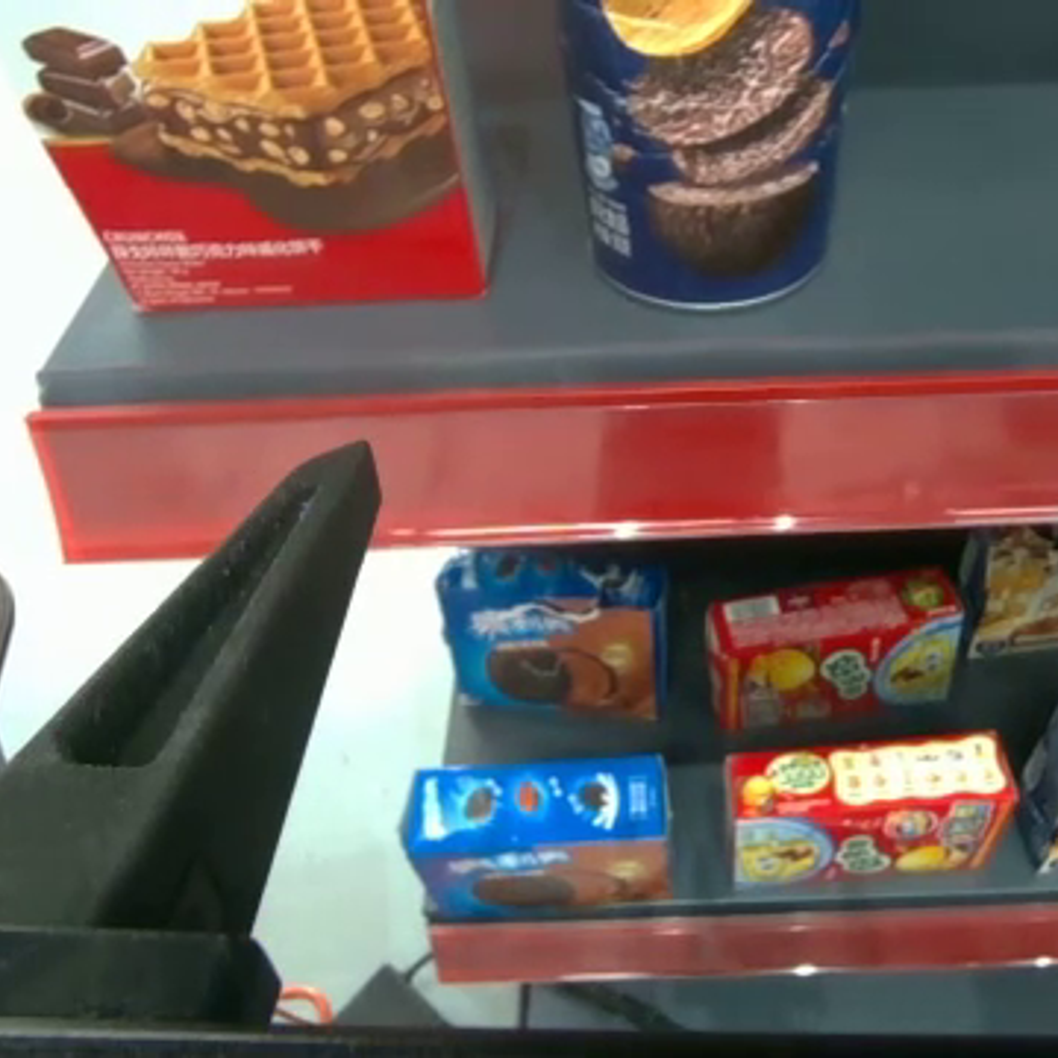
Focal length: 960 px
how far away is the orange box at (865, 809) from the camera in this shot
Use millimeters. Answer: 458
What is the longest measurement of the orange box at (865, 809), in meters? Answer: 0.136
